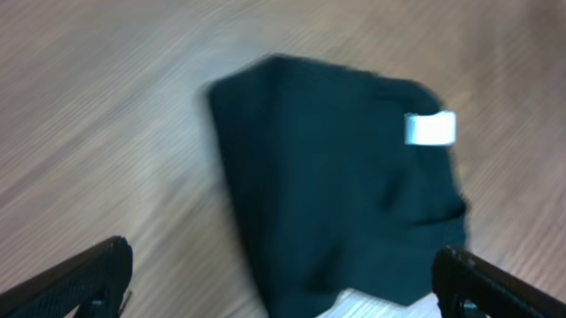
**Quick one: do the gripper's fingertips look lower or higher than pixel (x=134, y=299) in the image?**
higher

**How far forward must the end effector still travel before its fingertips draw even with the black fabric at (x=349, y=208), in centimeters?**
18.2 centimeters

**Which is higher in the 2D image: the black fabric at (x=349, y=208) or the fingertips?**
the black fabric at (x=349, y=208)

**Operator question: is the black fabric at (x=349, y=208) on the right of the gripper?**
yes

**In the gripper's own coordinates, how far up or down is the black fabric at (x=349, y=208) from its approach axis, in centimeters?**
down: 12.4 centimeters

